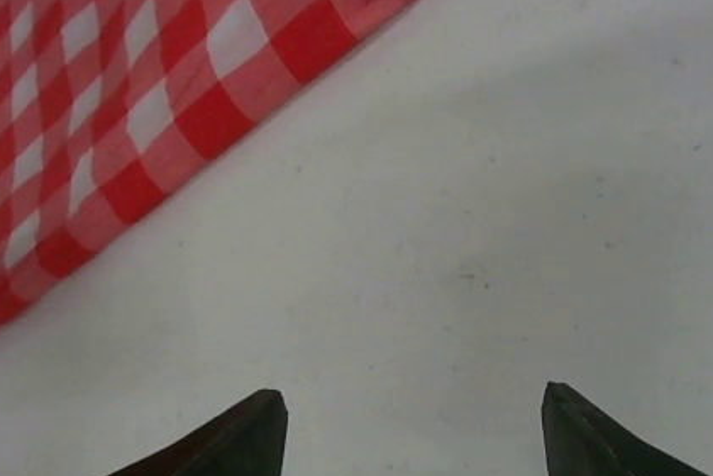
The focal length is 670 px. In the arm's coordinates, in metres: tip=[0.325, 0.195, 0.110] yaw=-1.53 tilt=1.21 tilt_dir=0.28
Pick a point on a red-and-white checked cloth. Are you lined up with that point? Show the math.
Red-and-white checked cloth: pixel (134, 33)
Where the gripper would land if lowered vertically: (560, 429)
Gap right in the picture ≈ -0.213 m
Gap up in the picture ≈ 0.219 m
Picture right, in the arm's axes = (cos(yaw), sin(yaw)) = (cos(-1.53), sin(-1.53)) = (0.041, -0.999)
Picture up, in the arm's axes = (-sin(yaw), cos(yaw)) = (0.999, 0.041)
Move = gap right × picture right + gap up × picture up = -0.213 × (0.041, -0.999) + 0.219 × (0.999, 0.041) = (0.210, 0.222) m
Target = tip + move = (0.325, 0.195) + (0.210, 0.222) = (0.535, 0.417) m
Distance to move = √(0.210² + 0.222²) = 0.306 m
Lined up (within 0.02 m)? 0.306 ≥ 0.02, so no
